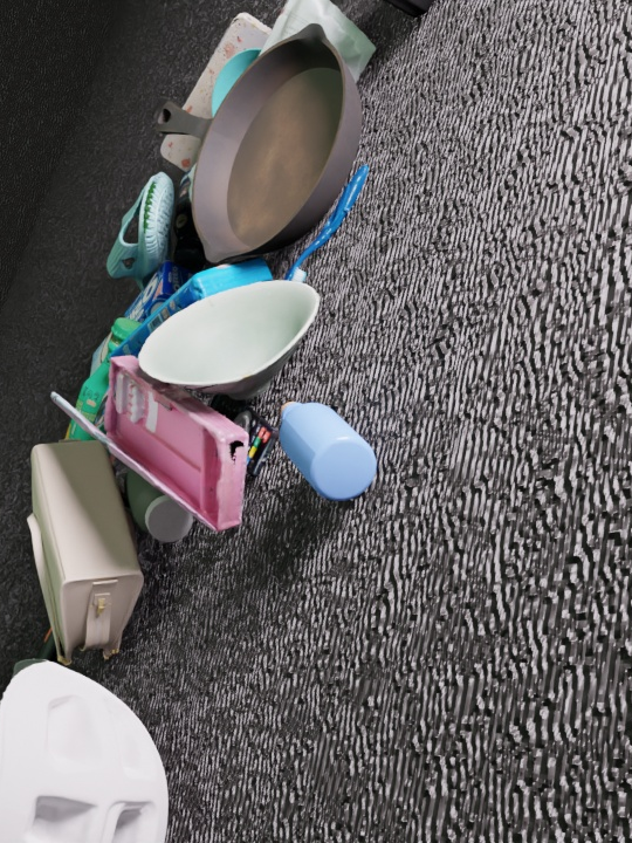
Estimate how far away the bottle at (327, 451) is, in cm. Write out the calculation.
Edge pixels: (283, 407), (366, 490)
Actual size ≈ 8.6 cm
Size in the image = √((366 - 283)² + (490 - 407)²) = 117 px
Focal length ≈ 1070 px
Depth = focal length × actual size / size in the image = 1070 × 8.6 / 117 = 78.6 cm
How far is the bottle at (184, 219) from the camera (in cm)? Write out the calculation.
Edge pixels: (180, 179), (195, 271)
Actual size ≈ 11.7 cm
Size in the image = √((195 - 180)² + (271 - 179)²) = 93 px
Depth = focal length × actual size / size in the image = 1070 × 11.7 / 93 = 134.6 cm
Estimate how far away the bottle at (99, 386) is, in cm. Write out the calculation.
Edge pixels: (126, 317), (74, 440)
Actual size ≈ 16.5 cm
Size in the image = √((126 - 74)² + (440 - 317)²) = 134 px
Depth = focal length × actual size / size in the image = 1070 × 16.5 / 134 = 131.8 cm
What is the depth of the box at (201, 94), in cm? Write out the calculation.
Edge pixels: (257, 18), (169, 163)
Actual size ≈ 21.5 cm
Size in the image = √((257 - 169)² + (163 - 18)²) = 170 px
Depth = focal length × actual size / size in the image = 1070 × 21.5 / 170 = 135.3 cm
